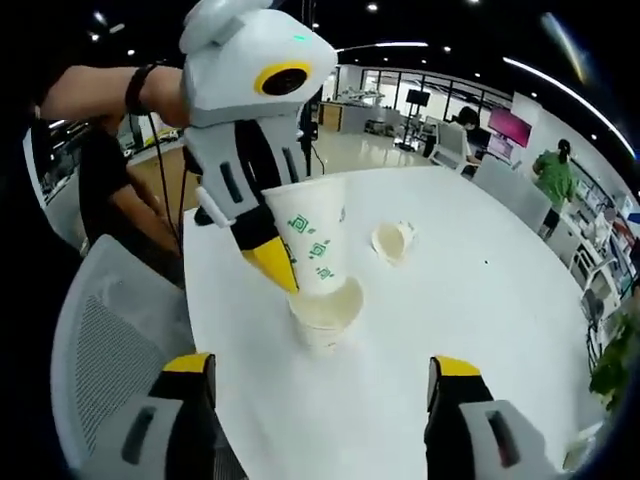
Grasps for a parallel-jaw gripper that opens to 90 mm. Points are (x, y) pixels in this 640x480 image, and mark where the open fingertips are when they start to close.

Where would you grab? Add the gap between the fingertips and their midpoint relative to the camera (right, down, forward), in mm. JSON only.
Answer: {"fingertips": [[373, 226], [415, 247]], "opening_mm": 90, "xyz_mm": [136, -39, 371]}

